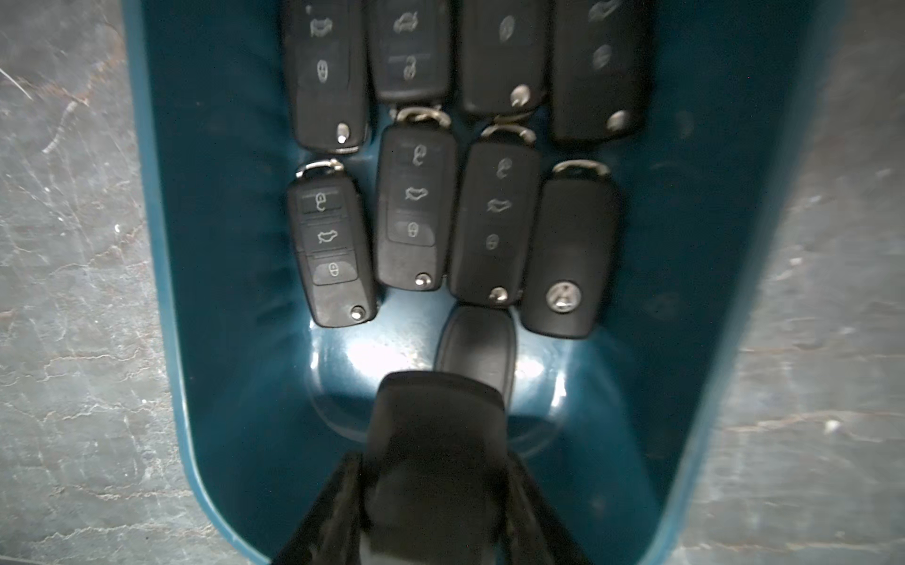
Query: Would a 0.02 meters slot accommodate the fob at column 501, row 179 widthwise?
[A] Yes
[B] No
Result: [B] No
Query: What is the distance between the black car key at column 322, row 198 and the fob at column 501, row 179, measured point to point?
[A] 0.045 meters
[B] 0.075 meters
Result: [B] 0.075 meters
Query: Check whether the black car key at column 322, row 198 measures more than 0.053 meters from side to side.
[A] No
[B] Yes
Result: [A] No
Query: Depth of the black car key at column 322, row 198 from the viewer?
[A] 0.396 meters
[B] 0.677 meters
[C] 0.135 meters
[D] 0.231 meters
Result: [C] 0.135 meters
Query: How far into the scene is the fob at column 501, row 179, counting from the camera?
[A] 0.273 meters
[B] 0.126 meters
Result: [B] 0.126 meters
